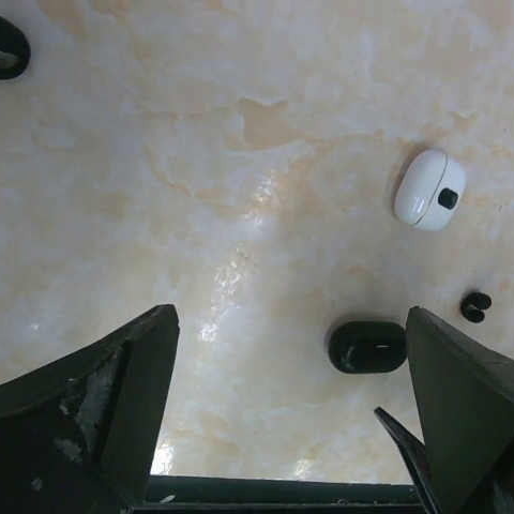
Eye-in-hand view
| lateral move to align with the tiny black hooked earbud @ (3, 34) | left by 12 cm |
| the white charging case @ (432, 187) left-right relation to gripper | right |
| the white charging case forward offset from the jaw tips along the gripper's pointing direction | 15 cm |
| the tiny black hooked earbud @ (3, 34) distance along gripper axis | 12 cm |
